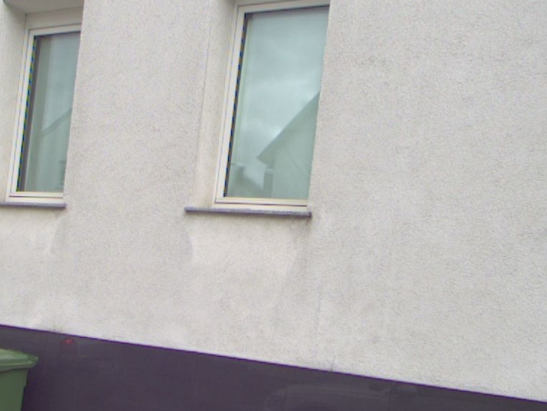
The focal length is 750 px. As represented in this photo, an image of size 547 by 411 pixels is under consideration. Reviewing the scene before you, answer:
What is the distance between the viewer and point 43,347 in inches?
199

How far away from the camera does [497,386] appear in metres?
3.92

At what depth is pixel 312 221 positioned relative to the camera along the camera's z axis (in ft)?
14.6

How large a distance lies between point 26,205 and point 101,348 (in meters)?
1.31

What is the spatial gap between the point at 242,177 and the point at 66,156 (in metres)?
1.47

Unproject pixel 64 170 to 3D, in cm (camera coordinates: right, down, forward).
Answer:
(-159, -26, 565)

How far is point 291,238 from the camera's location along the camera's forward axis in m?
4.50

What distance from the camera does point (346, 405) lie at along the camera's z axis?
4140mm

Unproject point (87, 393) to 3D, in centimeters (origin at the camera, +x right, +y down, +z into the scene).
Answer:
(-124, 119, 482)

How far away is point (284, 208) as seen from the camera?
4831 millimetres

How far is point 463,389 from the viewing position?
157 inches

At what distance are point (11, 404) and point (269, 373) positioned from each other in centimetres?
176

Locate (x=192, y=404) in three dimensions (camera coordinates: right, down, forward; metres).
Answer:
(-0.49, 1.17, 4.50)

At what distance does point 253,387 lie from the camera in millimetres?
4376

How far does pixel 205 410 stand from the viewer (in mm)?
4471
